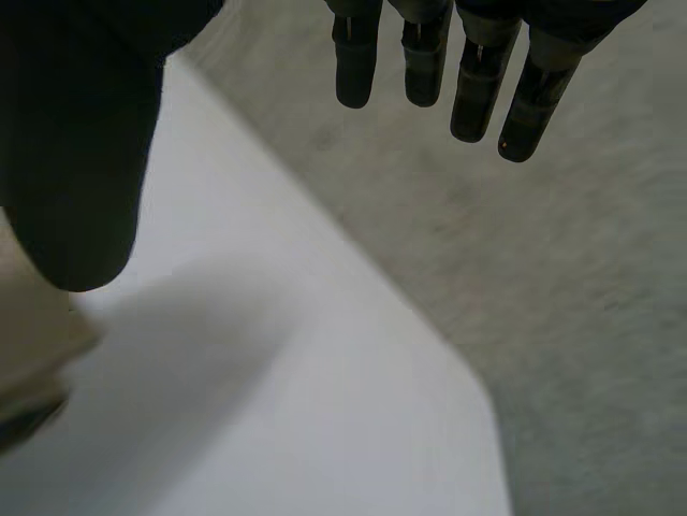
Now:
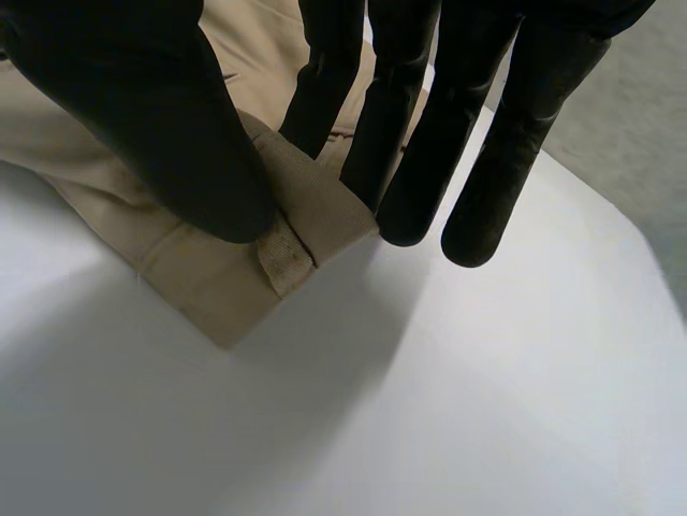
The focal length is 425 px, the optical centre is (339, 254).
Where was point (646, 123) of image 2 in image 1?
[500, 298]
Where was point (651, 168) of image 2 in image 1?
[501, 338]
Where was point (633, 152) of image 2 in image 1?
[488, 321]
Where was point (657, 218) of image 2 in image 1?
[504, 385]
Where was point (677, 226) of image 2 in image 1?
[520, 395]
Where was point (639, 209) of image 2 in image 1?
[489, 374]
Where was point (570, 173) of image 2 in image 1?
[432, 331]
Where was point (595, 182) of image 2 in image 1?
[453, 342]
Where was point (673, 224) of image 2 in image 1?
[517, 392]
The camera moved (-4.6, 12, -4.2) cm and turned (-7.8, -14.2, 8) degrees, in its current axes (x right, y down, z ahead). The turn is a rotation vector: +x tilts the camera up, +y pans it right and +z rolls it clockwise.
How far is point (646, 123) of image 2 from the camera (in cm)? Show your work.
In image 1: (500, 298)
Lens distortion: small
Without the rotation = (500, 298) rotated by (7.8, 14.2, -8) degrees = (637, 208)
Parallax in y = 208 - 123 = 85 px
Pixels from centre = 208 - 254 = -46 px
Depth = (focal length * move down - pixels from centre * move ahead) / parallax = (425 * 12 - (-46) * (-4.2)) / 85 = (5100 - 193.2) / 85 = 4906.8 / 85 = 57.7 cm
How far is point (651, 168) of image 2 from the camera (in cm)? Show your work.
In image 1: (501, 338)
Lens distortion: small
Without the rotation = (501, 338) rotated by (7.8, 14.2, -8) degrees = (641, 253)
Parallax in y = 253 - 168 = 85 px
Pixels from centre = 253 - 254 = -1 px
Depth = (focal length * move down - pixels from centre * move ahead) / parallax = (425 * 12 - (-1) * (-4.2)) / 85 = (5100 - 4.2) / 85 = 5095.8 / 85 = 60.0 cm
